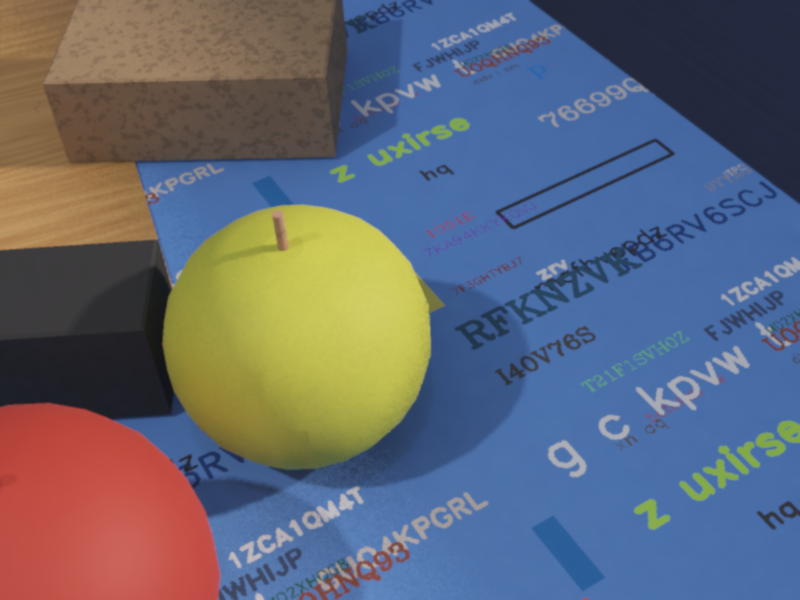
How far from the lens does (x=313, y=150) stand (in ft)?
1.204

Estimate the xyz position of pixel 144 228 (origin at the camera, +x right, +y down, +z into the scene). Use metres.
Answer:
(-0.079, -0.022, 0.350)

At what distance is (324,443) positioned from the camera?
0.257 m

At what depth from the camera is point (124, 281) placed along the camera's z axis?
0.286 m

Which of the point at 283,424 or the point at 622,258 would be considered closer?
the point at 283,424

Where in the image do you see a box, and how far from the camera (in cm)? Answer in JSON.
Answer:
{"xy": [199, 80], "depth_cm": 34.8}

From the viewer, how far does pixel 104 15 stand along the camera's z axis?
0.375 meters

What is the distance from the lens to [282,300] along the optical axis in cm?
24.7

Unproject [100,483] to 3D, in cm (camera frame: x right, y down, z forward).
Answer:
(-5.5, 3.4, 20.8)

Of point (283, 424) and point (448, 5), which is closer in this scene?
point (283, 424)

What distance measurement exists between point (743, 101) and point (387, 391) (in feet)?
1.759

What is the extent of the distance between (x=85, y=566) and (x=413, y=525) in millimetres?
96

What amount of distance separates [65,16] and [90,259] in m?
0.182

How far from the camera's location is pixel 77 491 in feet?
0.671

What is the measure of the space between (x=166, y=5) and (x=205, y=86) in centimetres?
4.6

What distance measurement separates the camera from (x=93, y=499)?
20.5cm

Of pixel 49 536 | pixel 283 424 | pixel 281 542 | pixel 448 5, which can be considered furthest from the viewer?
pixel 448 5

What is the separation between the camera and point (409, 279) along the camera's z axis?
0.266 m
